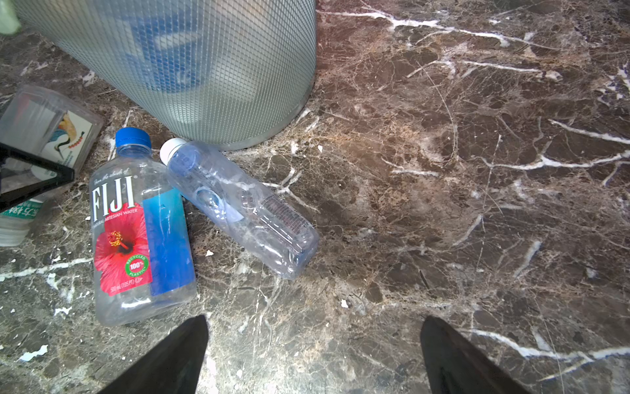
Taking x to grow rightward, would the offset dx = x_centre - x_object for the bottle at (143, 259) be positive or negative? positive
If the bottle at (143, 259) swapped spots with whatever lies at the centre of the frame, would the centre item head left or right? left
